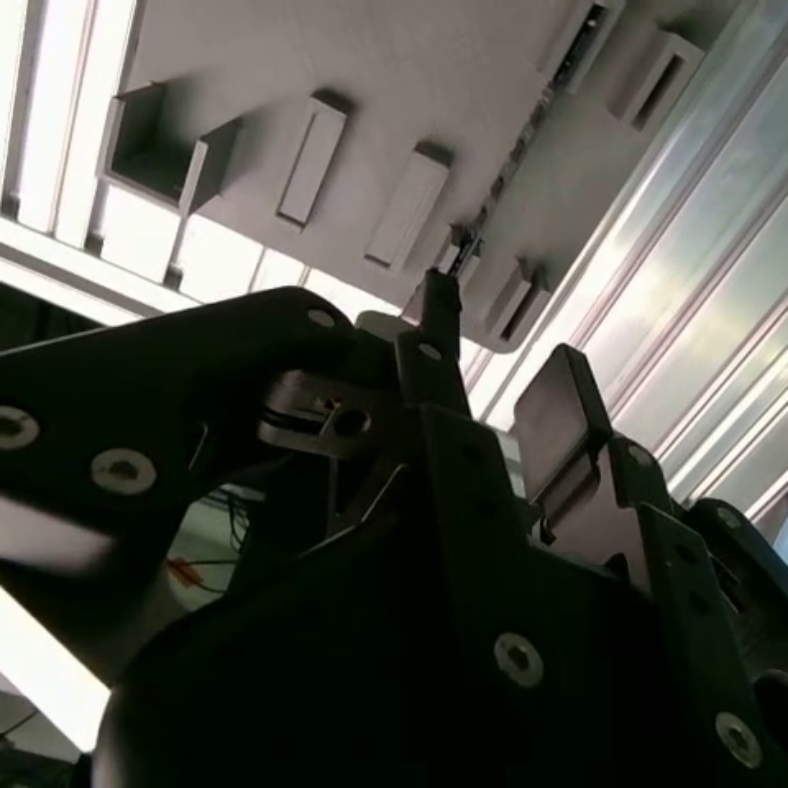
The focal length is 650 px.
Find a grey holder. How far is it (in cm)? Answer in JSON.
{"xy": [145, 163], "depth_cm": 27.3}
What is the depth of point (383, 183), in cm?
29.1
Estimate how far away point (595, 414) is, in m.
0.136
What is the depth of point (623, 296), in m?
0.324
